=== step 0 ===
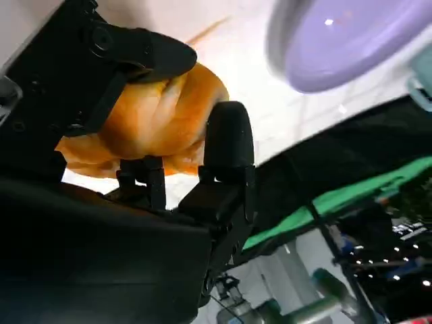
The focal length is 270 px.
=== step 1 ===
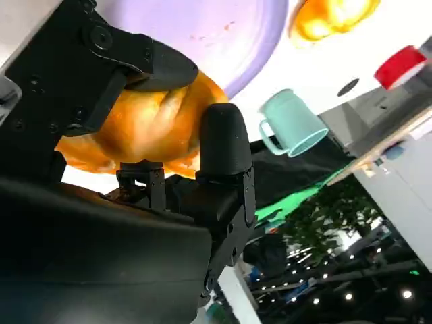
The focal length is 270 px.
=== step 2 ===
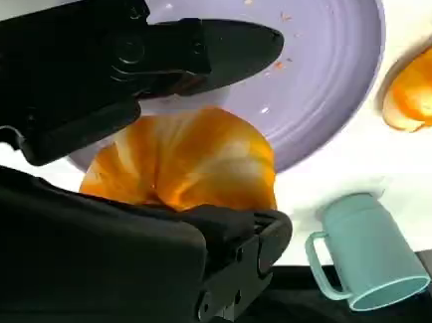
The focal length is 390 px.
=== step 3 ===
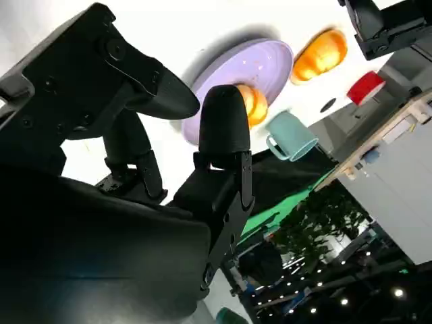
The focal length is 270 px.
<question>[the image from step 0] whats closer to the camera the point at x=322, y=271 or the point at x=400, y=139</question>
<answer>the point at x=400, y=139</answer>
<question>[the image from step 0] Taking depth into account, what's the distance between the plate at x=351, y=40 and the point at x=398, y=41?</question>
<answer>6.2 cm</answer>
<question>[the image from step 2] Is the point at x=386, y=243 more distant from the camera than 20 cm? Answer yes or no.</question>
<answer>yes</answer>
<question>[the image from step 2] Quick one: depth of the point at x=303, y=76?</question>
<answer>24.9 cm</answer>
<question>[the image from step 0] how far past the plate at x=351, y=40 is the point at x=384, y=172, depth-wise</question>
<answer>56.6 cm</answer>
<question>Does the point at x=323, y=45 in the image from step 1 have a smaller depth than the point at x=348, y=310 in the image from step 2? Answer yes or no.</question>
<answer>yes</answer>
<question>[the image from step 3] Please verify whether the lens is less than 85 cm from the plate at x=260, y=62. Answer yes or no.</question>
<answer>yes</answer>
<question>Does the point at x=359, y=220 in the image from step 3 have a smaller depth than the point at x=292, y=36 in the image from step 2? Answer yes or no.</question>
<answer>no</answer>
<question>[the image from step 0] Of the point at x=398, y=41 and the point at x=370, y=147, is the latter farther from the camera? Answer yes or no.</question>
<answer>yes</answer>
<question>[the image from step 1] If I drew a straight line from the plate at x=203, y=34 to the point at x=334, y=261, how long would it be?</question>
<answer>527.4 cm</answer>
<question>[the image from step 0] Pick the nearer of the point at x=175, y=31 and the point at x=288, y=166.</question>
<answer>the point at x=175, y=31</answer>
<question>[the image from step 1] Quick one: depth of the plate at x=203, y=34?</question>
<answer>24.8 cm</answer>
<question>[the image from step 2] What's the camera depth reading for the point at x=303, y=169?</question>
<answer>34.5 cm</answer>
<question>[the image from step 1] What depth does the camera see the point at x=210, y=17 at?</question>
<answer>23.5 cm</answer>
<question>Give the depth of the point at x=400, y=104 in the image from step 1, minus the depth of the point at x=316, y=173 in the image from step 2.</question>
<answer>131.5 cm</answer>
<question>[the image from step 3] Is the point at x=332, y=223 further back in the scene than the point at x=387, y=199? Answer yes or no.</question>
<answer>yes</answer>
